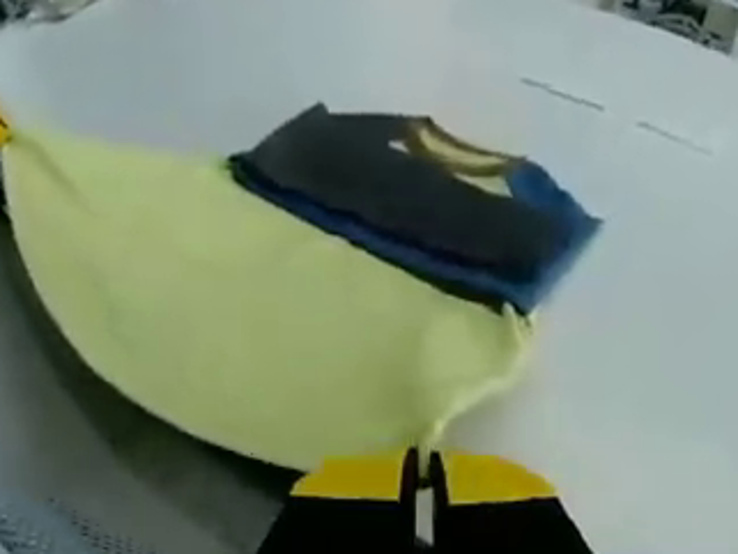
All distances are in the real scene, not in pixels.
A straight line from the spot at <497, 412> to the spot at <695, 281> would be 22.9cm long.
Seen from the camera, the spot at <403, 182> lies at a depth of 43.4cm.
The direct distance between the spot at <403, 182> and the spot at <454, 102> works out to 20.9cm.
The spot at <621, 394> is at a depth of 29.1cm.
